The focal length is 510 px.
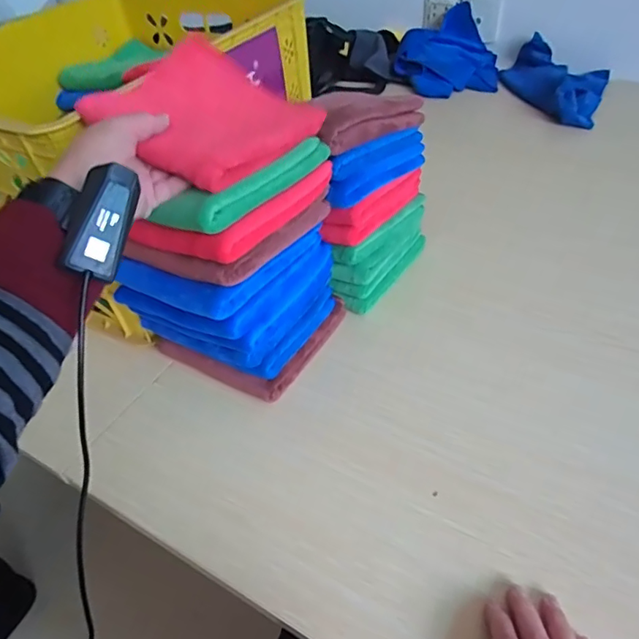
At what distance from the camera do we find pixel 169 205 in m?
0.431

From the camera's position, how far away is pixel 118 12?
0.876m

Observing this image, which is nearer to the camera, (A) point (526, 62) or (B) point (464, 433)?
(B) point (464, 433)

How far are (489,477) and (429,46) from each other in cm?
103.2

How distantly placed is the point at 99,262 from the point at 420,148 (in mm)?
437

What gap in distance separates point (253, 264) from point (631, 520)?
39.3 centimetres

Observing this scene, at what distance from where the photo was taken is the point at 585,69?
116.0cm

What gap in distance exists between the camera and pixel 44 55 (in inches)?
32.32

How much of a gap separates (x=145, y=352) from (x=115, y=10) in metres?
0.635

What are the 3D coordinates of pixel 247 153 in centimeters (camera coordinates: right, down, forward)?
(-6.1, -14.1, 42.9)

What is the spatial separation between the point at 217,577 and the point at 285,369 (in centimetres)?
21.4

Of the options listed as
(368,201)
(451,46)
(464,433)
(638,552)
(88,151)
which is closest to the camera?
(88,151)

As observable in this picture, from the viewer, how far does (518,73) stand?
3.802ft

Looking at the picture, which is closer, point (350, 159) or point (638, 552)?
point (638, 552)

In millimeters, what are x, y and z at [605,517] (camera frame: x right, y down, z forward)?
(243, 168, 431)

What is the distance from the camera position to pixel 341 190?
53.4 centimetres

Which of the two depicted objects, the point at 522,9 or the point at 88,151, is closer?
the point at 88,151

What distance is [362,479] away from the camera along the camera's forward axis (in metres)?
0.486

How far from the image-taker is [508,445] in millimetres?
484

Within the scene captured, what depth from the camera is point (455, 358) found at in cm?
55.1

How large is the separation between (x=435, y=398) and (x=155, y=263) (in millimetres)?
311

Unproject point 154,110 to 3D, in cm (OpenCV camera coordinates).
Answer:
(-14.4, -18.2, 44.4)

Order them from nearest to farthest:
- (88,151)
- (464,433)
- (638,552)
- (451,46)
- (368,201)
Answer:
1. (88,151)
2. (638,552)
3. (464,433)
4. (368,201)
5. (451,46)
